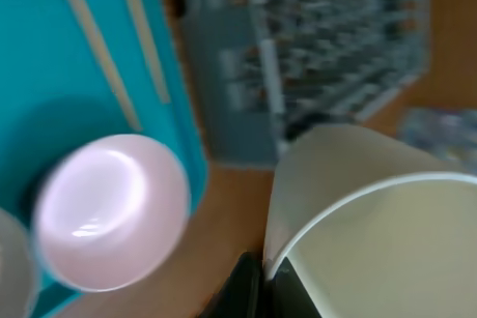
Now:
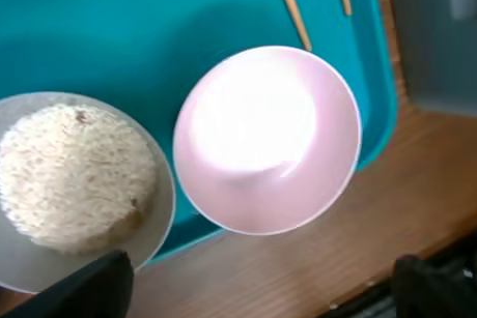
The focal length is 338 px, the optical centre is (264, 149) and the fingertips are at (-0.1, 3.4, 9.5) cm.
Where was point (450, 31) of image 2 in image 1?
[235, 118]
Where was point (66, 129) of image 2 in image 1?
out of view
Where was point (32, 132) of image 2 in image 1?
out of view
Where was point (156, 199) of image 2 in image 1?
[1, 284]
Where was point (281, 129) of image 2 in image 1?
[122, 194]
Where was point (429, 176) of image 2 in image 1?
[232, 215]
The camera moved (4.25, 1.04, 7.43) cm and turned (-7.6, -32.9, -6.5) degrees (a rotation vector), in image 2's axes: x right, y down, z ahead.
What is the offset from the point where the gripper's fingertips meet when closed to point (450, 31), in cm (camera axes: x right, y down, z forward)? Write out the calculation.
Same point in image 1: (235, 118)
Lens distortion: small
With the camera's turn undone = (235, 118) rotated by (7.6, 32.9, 6.5) degrees = (453, 72)
Parallax in y = 72 - 31 = 41 px
Pixels from centre = 72 - 149 = -77 px
Depth = (focal length * move down - pixels from centre * move ahead) / parallax = (338 * 1.04 - (-77) * 7.43) / 41 = (351.52 - (-572.11)) / 41 = 923.63 / 41 = 22.5 cm
Right of the camera = (x - centre x) * depth / focal length = (450 - 264) * 22.5 / 338 = 12.4 cm
Down from the camera = (y - centre y) * depth / focal length = (31 - 149) * 22.5 / 338 = -7.9 cm
Offset = (right, down, depth) - fingertips = (12.4, -7.9, 22.5) - (-0.1, 3.4, 9.5) = (12.5, -11.3, 13.0) cm
Between the fingers? no
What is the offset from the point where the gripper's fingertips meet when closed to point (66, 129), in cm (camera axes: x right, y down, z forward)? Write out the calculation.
Same point in image 1: out of view, so can't triangulate
Depth by eye: about 21.2 cm
Right of the camera = (x - centre x) * depth / focal length = (66 - 264) * 21.2 / 338 = -12.4 cm
Down from the camera = (y - centre y) * depth / focal length = (129 - 149) * 21.2 / 338 = -1.3 cm
Offset = (right, down, depth) - fingertips = (-12.4, -1.3, 21.2) - (-0.1, 3.4, 9.5) = (-12.3, -4.7, 11.7) cm
Between the fingers? no
